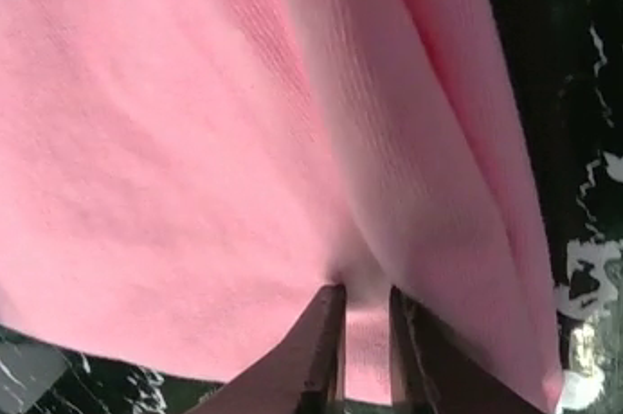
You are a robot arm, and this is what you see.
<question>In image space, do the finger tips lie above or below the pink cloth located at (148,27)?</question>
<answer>Below</answer>
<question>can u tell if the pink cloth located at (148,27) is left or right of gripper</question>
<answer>Left</answer>
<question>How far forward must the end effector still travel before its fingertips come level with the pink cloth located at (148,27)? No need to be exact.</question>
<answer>2 centimeters</answer>
